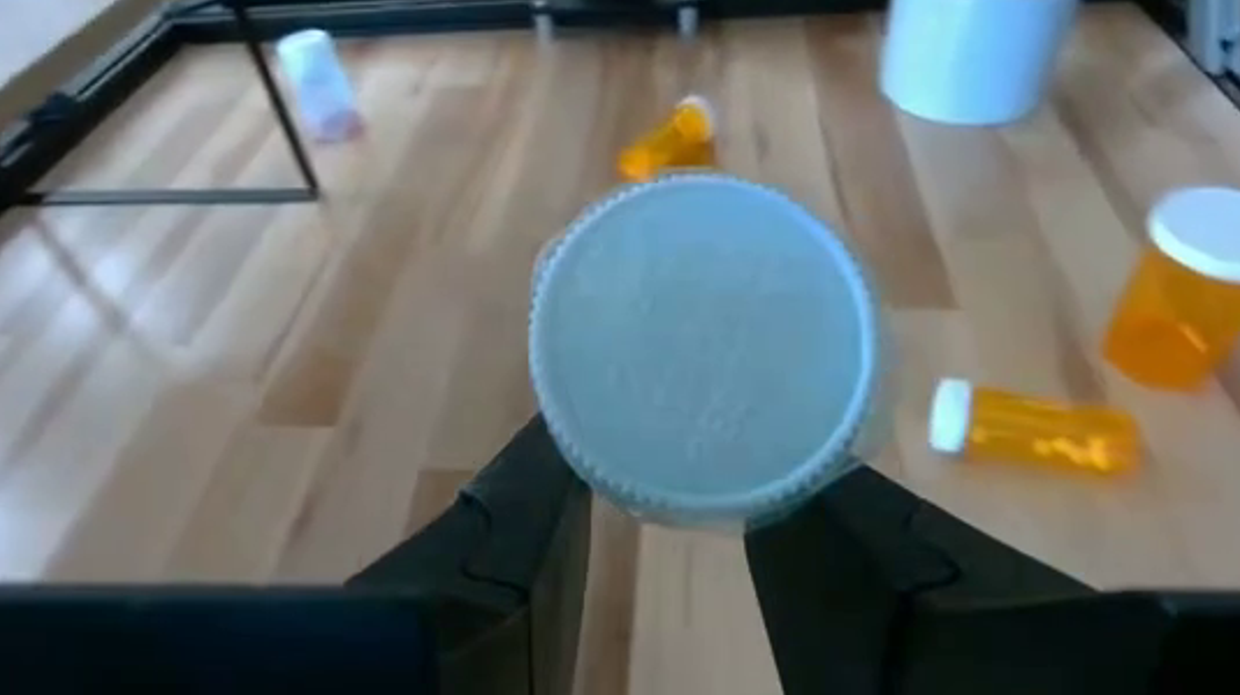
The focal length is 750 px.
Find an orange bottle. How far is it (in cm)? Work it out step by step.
Position in the image: (677, 144)
Edge pixels: (626, 148), (714, 128)
Apparent size = √((714 − 626)² + (148 − 128)²) = 90 px
Physical size ≈ 5.4 cm
Depth = focal length × physical size ÷ apparent size = 750 × 5.4 ÷ 90 = 45.0 cm
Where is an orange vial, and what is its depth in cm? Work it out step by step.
Position in the image: (990, 422)
Edge pixels: (1031, 462), (1039, 400)
Apparent size = √((1039 − 1031)² + (462 − 400)²) = 63 px
Physical size ≈ 2.3 cm
Depth = focal length × physical size ÷ apparent size = 750 × 2.3 ÷ 63 = 27.4 cm
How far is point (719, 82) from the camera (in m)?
0.501
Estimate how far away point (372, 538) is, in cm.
28.2
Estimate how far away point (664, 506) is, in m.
0.062
